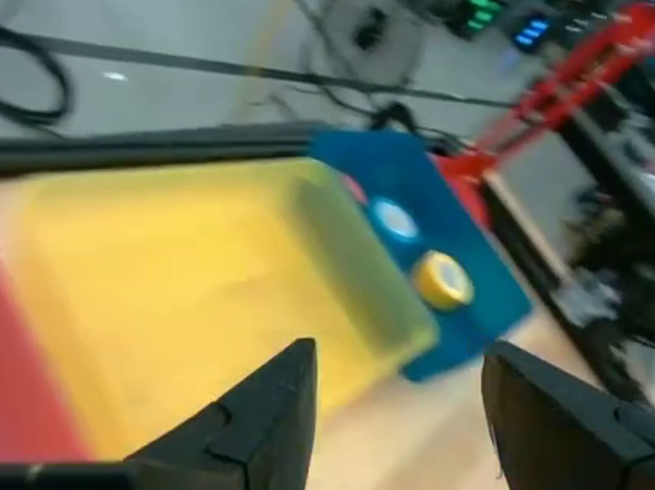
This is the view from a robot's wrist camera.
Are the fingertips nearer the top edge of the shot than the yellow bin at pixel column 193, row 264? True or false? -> False.
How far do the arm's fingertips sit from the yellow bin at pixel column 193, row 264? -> 301 mm.
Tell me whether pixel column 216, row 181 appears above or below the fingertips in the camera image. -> Above.
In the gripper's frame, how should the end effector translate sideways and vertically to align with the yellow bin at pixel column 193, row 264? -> Left by 130 mm; down by 72 mm.
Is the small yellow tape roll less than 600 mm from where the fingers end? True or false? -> True.
